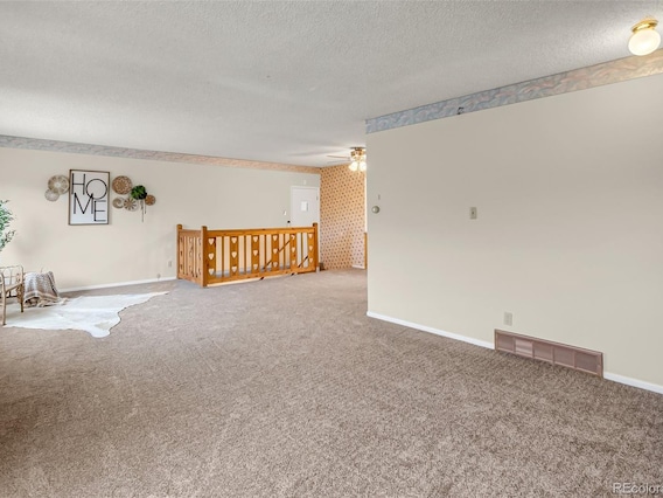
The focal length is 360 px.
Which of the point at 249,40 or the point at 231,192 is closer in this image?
the point at 249,40

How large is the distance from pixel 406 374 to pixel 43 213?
6.17m

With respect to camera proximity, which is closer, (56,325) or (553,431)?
(553,431)

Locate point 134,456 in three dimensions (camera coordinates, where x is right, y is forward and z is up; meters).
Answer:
(-1.06, 1.89, -1.12)

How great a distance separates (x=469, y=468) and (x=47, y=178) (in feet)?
22.8

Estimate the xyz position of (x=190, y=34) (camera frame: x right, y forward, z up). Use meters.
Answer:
(-0.96, 2.39, 1.45)

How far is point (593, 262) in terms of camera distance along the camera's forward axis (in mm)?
3060

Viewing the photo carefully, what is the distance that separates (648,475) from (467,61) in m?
2.88

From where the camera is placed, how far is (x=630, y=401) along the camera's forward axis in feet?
8.63

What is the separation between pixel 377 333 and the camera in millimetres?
4022

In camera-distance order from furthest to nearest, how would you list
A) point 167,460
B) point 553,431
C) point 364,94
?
point 364,94
point 553,431
point 167,460

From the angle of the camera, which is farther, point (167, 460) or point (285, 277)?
point (285, 277)

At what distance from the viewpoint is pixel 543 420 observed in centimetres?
234

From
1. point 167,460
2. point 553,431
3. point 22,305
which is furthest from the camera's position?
point 22,305

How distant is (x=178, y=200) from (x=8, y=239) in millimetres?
2734

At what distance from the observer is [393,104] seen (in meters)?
4.00

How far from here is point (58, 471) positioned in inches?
69.2

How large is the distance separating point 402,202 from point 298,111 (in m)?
1.65

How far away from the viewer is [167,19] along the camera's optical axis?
2.20 metres

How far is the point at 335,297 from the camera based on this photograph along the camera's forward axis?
575cm

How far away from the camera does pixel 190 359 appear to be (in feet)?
10.5

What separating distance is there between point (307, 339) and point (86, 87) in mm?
3283

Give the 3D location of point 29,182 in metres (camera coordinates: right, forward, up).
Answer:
(-4.83, 5.52, 1.05)
